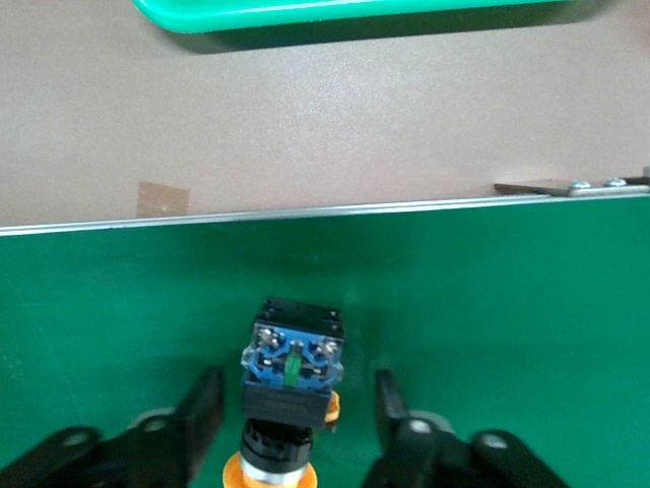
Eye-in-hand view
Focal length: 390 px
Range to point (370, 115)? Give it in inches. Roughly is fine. Roughly 8 inches from the viewpoint.
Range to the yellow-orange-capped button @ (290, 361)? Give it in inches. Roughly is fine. Roughly 5 inches from the viewpoint.
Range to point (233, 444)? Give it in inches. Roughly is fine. Roughly 7 inches from the viewpoint.
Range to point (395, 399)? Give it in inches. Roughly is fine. Roughly 5 inches from the viewpoint.
